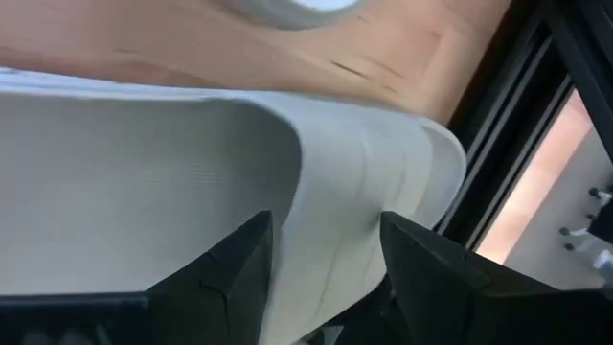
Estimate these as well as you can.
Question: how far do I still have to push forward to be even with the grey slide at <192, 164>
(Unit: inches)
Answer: 0.8

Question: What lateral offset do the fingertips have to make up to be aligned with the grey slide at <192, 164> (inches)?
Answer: left: 2.2

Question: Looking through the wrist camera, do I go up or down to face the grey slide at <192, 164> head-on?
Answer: up

